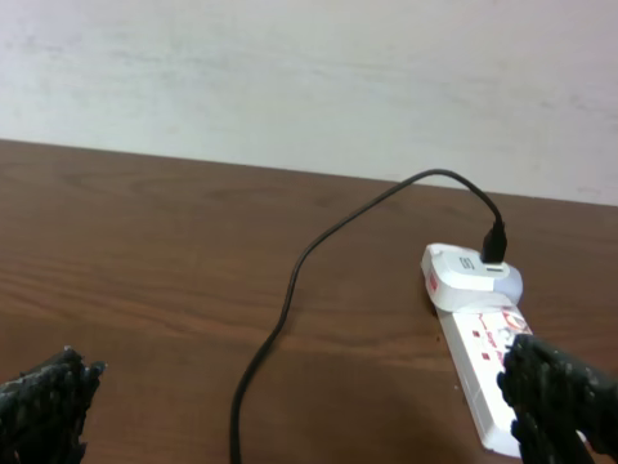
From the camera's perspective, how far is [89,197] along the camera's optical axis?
19.32 inches

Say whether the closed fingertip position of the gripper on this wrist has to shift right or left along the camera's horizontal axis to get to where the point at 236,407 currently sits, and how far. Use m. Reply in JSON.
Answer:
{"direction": "left", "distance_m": 0.042}

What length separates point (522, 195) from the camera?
0.629 metres

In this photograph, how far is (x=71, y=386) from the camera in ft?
0.288

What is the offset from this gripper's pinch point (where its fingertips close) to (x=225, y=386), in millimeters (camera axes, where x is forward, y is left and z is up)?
(193, 52, -73)

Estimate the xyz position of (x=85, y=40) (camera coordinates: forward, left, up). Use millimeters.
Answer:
(541, 301, 258)

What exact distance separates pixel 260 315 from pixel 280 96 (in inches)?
13.25

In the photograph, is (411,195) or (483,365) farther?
(411,195)

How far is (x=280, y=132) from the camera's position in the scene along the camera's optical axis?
59.6 centimetres

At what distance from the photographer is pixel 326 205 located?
0.538 m

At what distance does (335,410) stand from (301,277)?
0.145m

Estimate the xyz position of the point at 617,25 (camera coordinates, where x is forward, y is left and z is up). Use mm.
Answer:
(514, -365, 245)

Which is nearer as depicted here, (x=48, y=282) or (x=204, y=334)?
(x=204, y=334)

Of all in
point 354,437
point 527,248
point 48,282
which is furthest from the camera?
point 527,248

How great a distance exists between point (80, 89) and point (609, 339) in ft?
2.250

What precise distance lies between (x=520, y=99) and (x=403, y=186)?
0.184 metres

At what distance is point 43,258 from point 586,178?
2.278ft

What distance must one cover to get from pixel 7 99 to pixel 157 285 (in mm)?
450

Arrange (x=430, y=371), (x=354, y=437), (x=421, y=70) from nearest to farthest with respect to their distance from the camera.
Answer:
(x=354, y=437), (x=430, y=371), (x=421, y=70)

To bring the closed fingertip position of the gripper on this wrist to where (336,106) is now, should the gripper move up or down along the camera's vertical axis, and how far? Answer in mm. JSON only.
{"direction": "up", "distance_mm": 206}

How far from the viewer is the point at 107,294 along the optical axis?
351 millimetres

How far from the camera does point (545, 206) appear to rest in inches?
23.69

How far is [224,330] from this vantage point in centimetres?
33.2

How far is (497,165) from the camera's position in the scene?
608 mm

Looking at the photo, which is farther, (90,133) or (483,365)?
(90,133)

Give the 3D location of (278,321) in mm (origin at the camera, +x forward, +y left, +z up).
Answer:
(347, 26, -74)

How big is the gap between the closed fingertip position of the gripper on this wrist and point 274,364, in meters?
0.225
